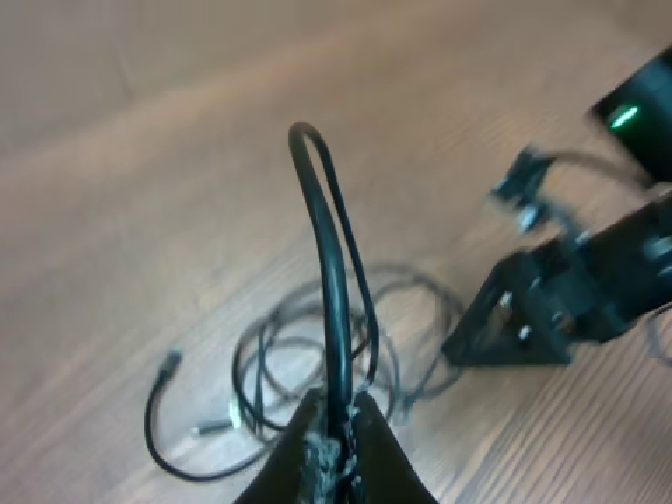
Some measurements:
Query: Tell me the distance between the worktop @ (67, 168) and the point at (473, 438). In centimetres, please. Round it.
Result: Somewhere around 50 cm.
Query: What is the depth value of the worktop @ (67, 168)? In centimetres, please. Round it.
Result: Around 50 cm.
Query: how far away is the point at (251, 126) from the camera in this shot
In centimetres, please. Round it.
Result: It's 56 cm away.
